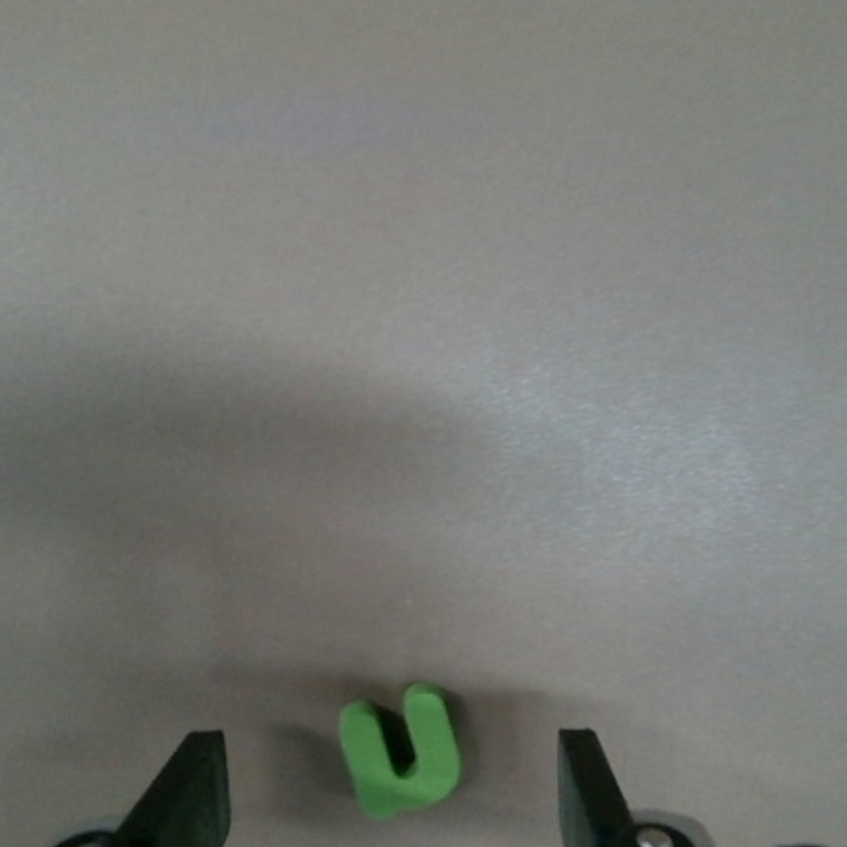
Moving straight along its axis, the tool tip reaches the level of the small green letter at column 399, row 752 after 0.007 metres.
